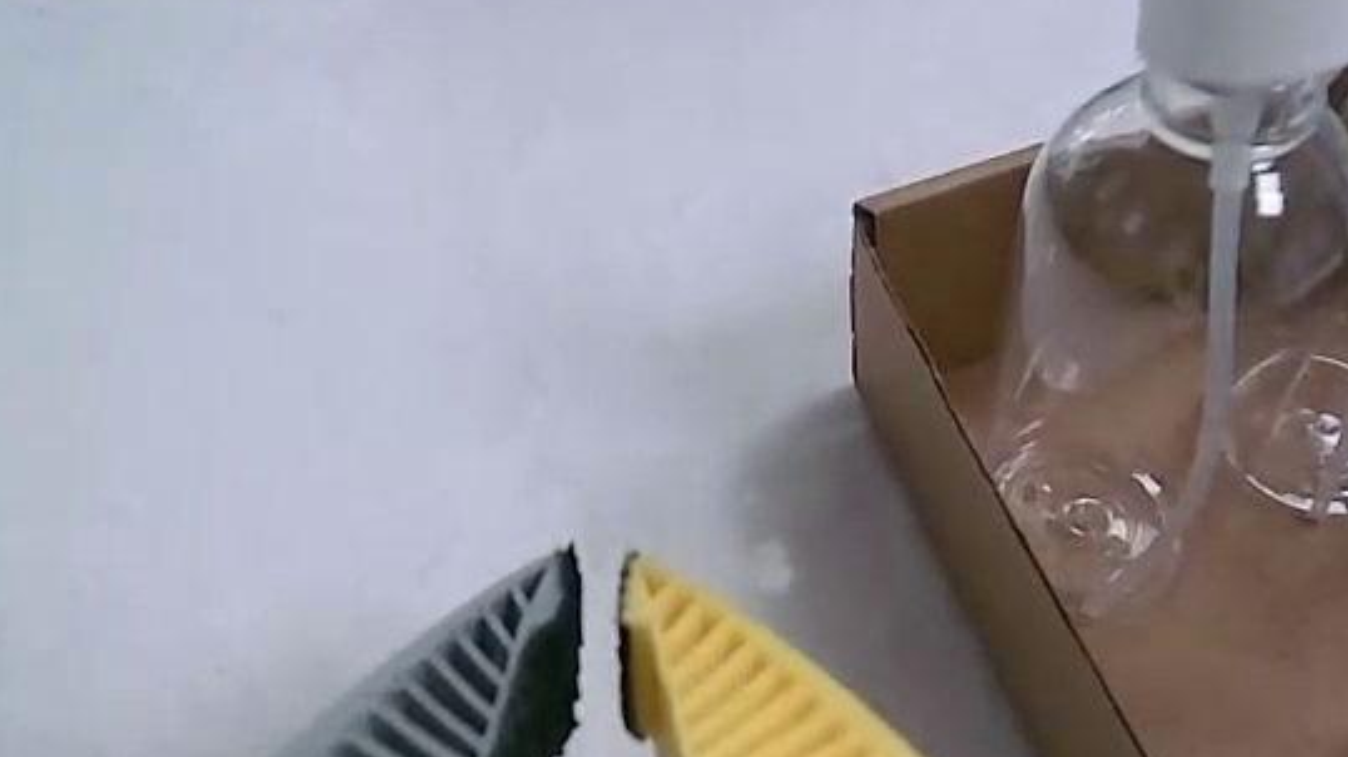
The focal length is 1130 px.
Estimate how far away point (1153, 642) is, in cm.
20.8
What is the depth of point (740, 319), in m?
0.259
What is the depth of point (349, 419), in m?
0.254
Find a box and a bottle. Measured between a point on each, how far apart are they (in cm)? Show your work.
Box: pixel (1316, 627), depth: about 20.8 cm
Bottle: pixel (1201, 194), depth: about 14.1 cm
Offset across the image: about 8.5 cm
Depth offset = 20.8 - 14.1 = 6.7 cm
Total distance = sqrt(offset across the image^2 + depth offset^2) = sqrt(8.5^2 + 6.7^2) = 10.8 cm
